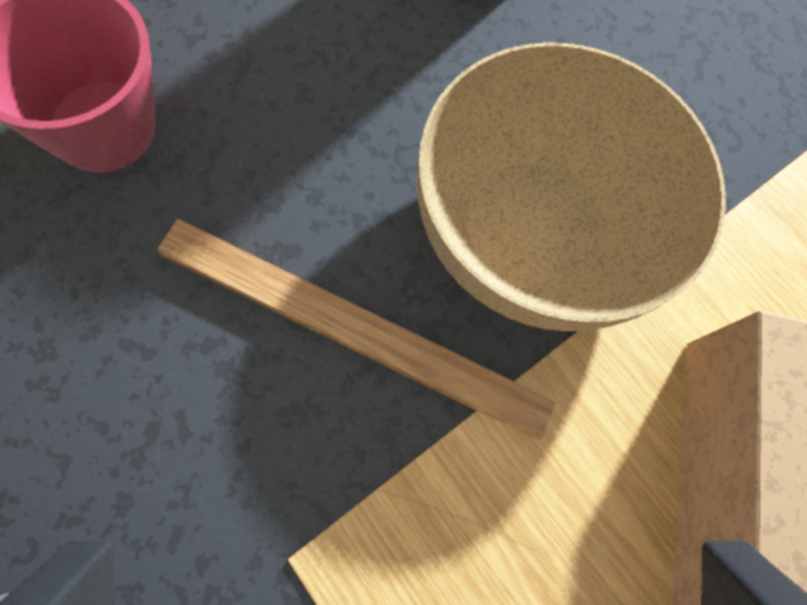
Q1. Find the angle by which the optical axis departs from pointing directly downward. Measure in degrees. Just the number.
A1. 17

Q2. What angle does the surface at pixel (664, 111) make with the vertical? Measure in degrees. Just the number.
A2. 4

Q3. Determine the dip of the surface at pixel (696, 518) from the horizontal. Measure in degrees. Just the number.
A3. 90

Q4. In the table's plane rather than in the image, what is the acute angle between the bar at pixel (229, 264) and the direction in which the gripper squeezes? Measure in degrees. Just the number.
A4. 26

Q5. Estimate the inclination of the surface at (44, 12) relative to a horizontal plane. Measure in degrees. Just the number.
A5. 79

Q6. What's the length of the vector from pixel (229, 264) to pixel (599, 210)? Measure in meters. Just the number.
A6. 0.160

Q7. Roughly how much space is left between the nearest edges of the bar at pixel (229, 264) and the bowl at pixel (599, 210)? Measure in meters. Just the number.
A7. 0.024

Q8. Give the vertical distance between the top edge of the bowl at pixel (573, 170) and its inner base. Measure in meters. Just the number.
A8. 0.049

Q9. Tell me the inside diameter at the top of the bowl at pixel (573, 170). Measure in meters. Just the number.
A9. 0.110

